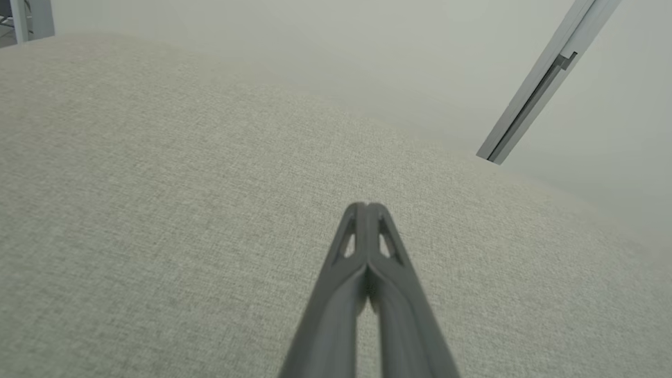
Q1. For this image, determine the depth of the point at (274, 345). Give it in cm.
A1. 17 cm

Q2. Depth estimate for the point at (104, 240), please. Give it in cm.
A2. 19 cm

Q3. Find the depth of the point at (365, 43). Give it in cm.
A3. 65 cm

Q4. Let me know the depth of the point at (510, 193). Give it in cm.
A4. 36 cm

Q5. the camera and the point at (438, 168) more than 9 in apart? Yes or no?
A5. Yes

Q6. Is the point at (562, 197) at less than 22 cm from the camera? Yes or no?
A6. No

